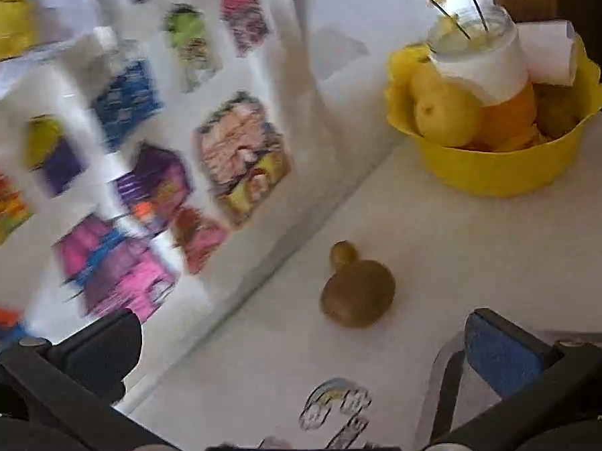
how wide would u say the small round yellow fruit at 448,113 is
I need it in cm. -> 6.3 centimetres
